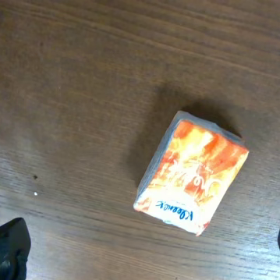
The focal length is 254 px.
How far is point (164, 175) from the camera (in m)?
0.172
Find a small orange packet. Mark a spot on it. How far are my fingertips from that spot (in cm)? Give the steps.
Where the fingertips would meet: at (153, 231), depth ≈ 9.5 cm
Small orange packet: at (192, 173), depth ≈ 16.9 cm
Ahead = object depth − fingertip depth = 16.9 − 9.5 = 7.4 cm
Right of the fingertips ≈ 2.5 cm
Down from the fingertips ≈ -1.2 cm
Total distance = √(ahead² + right² + down²) = √(7.4² + 2.5² + (-1.2)²) = 7.9 cm
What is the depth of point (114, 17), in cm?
16.9
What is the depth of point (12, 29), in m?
0.179
